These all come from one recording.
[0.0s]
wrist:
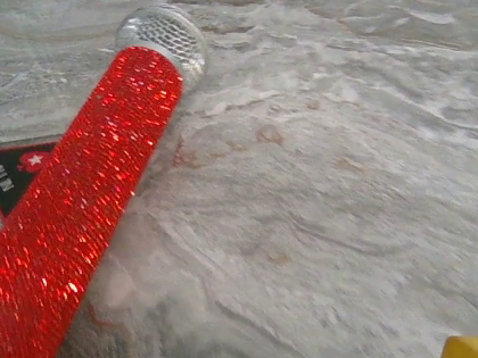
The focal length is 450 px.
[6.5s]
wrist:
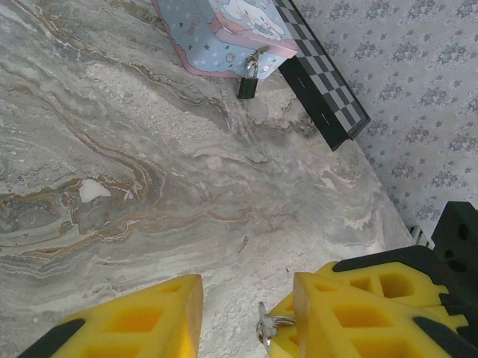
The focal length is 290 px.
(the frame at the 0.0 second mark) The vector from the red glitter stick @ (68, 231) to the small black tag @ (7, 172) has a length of eight centimetres.
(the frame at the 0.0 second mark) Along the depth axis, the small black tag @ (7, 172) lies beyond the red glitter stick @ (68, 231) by six centimetres.
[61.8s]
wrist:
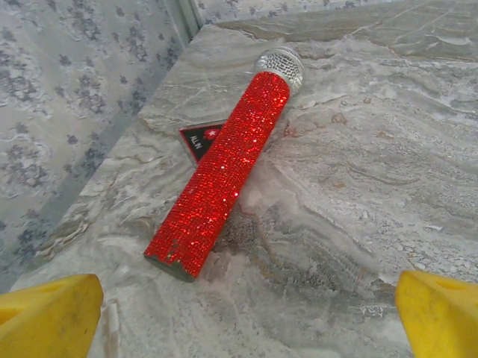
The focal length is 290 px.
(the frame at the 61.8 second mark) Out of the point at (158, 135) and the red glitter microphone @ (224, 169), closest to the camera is the red glitter microphone @ (224, 169).
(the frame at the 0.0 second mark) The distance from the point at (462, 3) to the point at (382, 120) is fourteen centimetres.
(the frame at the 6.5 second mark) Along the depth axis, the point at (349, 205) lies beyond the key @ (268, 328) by thirty-eight centimetres.
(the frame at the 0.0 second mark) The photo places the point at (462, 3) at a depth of thirty-two centimetres.
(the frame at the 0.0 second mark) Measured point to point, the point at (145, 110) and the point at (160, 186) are four centimetres apart.
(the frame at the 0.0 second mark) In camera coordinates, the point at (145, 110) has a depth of twenty centimetres.
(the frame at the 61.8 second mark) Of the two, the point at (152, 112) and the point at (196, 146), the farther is the point at (152, 112).
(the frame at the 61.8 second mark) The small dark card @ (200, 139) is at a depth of twenty-nine centimetres.
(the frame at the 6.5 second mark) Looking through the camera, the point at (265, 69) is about forty-four centimetres away.
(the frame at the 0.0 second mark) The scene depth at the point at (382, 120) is twenty-four centimetres.
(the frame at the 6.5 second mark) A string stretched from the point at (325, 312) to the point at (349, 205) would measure forty-six centimetres.
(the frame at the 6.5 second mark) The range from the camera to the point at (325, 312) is seven centimetres.
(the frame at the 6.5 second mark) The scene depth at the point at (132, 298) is seven centimetres.
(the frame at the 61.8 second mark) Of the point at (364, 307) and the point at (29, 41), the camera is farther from the point at (29, 41).
